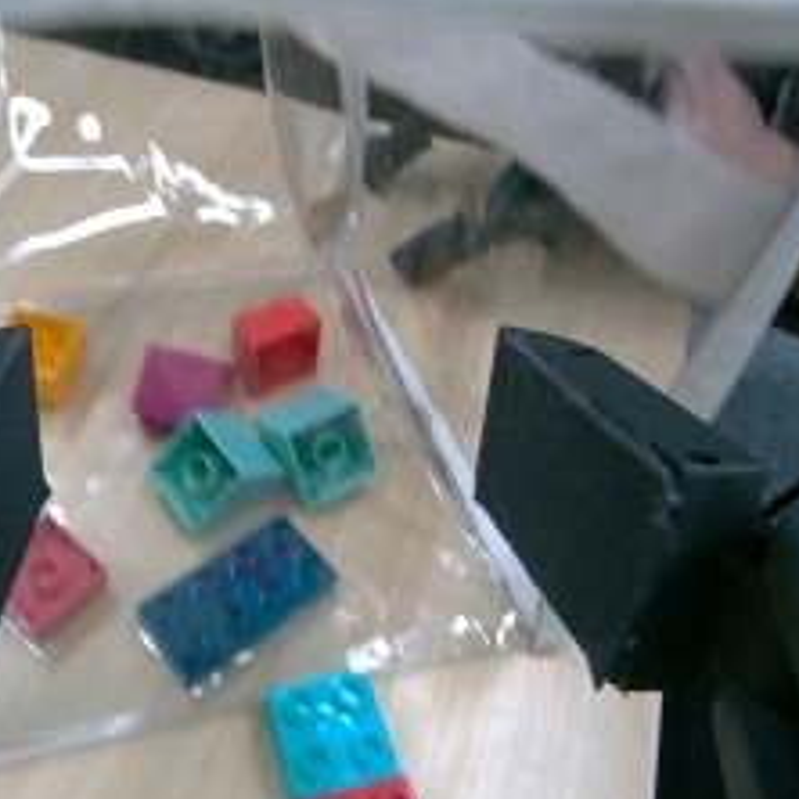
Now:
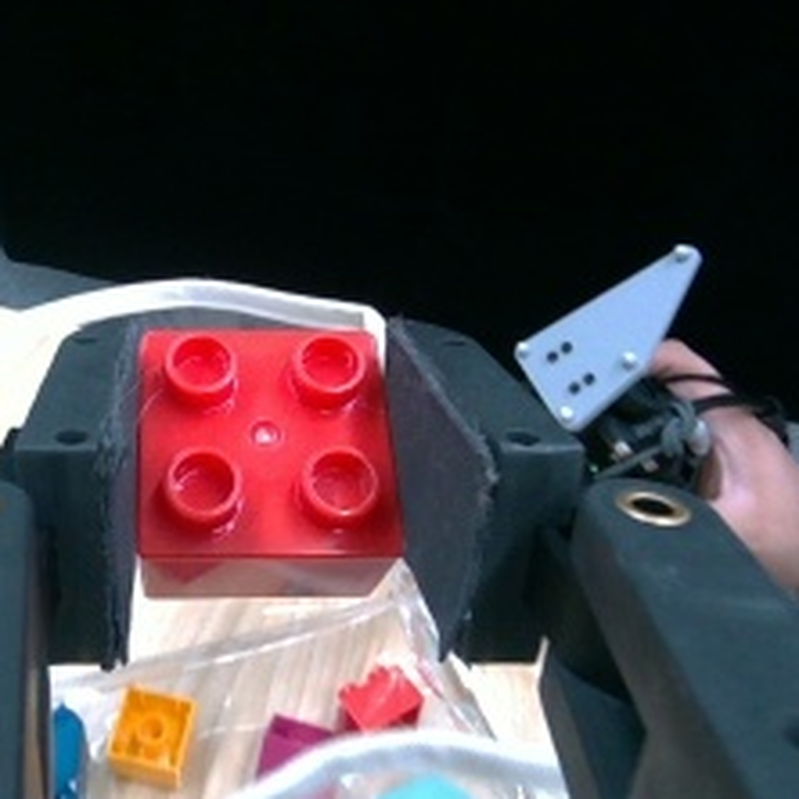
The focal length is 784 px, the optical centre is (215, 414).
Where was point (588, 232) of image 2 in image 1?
hidden
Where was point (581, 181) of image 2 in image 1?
out of view
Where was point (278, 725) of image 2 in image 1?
[170, 350]
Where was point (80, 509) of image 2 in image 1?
on the gripper
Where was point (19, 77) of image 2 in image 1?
out of view
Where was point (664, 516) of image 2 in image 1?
on the gripper
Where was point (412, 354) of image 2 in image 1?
on the gripper
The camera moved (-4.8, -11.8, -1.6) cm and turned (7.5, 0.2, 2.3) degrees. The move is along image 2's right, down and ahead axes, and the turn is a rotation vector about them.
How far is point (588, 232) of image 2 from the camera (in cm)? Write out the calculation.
In image 1: hidden, so can't triangulate
Depth by eye ≈ 97.9 cm
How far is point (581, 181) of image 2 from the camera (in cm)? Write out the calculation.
In image 1: out of view, so can't triangulate
Depth by eye ≈ 94.5 cm
